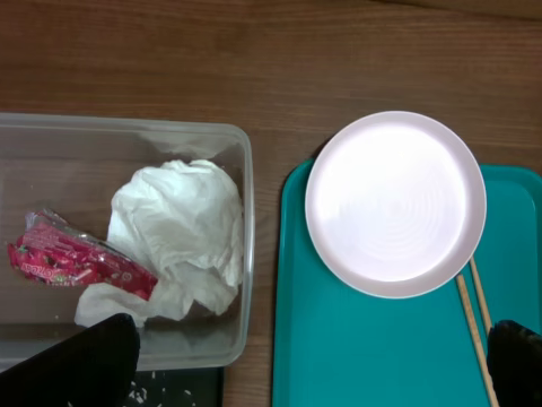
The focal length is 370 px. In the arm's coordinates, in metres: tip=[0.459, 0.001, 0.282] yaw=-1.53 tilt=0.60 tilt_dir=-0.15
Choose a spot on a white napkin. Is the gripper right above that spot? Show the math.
White napkin: pixel (176, 222)
Spot straight below the gripper: (278, 275)
Gap right in the image ≈ -0.097 m
Gap up in the image ≈ 0.049 m
Image right, in the arm's axes = (cos(yaw), sin(yaw)) = (cos(-1.53), sin(-1.53)) = (0.041, -0.999)
Image up, in the arm's axes = (-sin(yaw), cos(yaw)) = (0.999, 0.041)
Move = gap right × image right + gap up × image up = -0.097 × (0.041, -0.999) + 0.049 × (0.999, 0.041) = (0.045, 0.099) m
Target = tip + move = (0.459, 0.001) + (0.045, 0.099) = (0.504, 0.100) m
Distance to move = √(0.045² + 0.099²) = 0.109 m
Lined up (within 0.02 m)? 0.109 ≥ 0.02, so no
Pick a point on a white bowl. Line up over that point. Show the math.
White bowl: pixel (398, 201)
Spot straight below the gripper: (278, 275)
Gap right in the image ≈ 0.124 m
Gap up in the image ≈ 0.077 m
Image right, in the arm's axes = (cos(yaw), sin(yaw)) = (cos(-1.53), sin(-1.53)) = (0.041, -0.999)
Image up, in the arm's axes = (-sin(yaw), cos(yaw)) = (0.999, 0.041)
Move = gap right × image right + gap up × image up = 0.124 × (0.041, -0.999) + 0.077 × (0.999, 0.041) = (0.082, -0.121) m
Target = tip + move = (0.459, 0.001) + (0.082, -0.121) = (0.541, -0.120) m
Distance to move = √(0.082² + (-0.121)²) = 0.146 m
Lined up already (within 0.02 m)? 0.146 ≥ 0.02, so no
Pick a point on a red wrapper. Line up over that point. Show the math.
Red wrapper: pixel (59, 256)
Spot straight below the gripper: (278, 275)
Gap right in the image ≈ -0.196 m
Gap up in the image ≈ 0.017 m
Image right, in the arm's axes = (cos(yaw), sin(yaw)) = (cos(-1.53), sin(-1.53)) = (0.041, -0.999)
Image up, in the arm's axes = (-sin(yaw), cos(yaw)) = (0.999, 0.041)
Move = gap right × image right + gap up × image up = -0.196 × (0.041, -0.999) + 0.017 × (0.999, 0.041) = (0.009, 0.197) m
Target = tip + move = (0.459, 0.001) + (0.009, 0.197) = (0.468, 0.198) m
Distance to move = √(0.009² + 0.197²) = 0.197 m
Lined up already (within 0.02 m)? 0.197 ≥ 0.02, so no
